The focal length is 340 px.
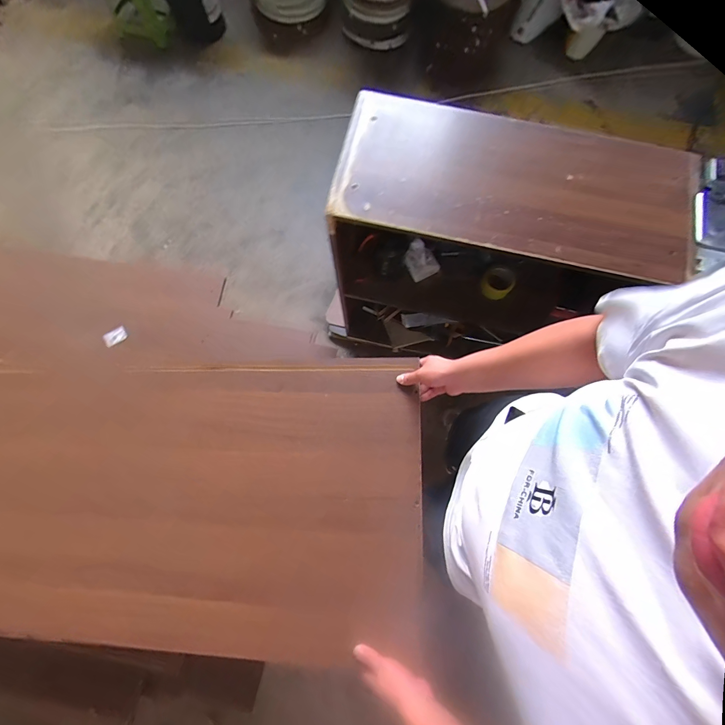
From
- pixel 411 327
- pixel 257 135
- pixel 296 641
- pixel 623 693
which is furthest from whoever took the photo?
pixel 257 135

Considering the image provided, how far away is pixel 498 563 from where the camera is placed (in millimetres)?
317

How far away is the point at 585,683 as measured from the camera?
0.211m

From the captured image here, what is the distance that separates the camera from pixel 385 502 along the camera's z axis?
2.290 feet

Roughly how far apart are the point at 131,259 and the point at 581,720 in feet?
6.487

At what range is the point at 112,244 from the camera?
1618 mm

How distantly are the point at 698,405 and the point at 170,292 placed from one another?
125.1 centimetres

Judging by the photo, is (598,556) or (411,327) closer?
(598,556)

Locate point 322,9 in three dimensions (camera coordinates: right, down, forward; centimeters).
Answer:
(-19.1, -169.8, 167.8)

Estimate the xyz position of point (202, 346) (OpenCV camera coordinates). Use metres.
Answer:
(-0.452, -0.045, 0.982)

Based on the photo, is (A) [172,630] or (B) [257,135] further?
(B) [257,135]

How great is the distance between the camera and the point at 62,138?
1.667 meters

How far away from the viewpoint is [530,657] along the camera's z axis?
0.838ft

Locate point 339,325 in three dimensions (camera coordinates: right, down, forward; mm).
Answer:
(-102, -167, 1546)

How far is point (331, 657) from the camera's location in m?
0.647

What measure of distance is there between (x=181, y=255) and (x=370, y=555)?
1.621 metres

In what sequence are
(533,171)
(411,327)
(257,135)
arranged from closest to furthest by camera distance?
(533,171), (411,327), (257,135)

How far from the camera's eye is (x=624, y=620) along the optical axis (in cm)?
19.9

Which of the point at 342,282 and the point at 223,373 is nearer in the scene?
the point at 223,373

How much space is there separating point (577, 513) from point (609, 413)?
0.083m

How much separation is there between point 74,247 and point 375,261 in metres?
1.442

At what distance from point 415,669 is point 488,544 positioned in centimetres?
45.4

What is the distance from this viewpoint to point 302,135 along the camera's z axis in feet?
5.083
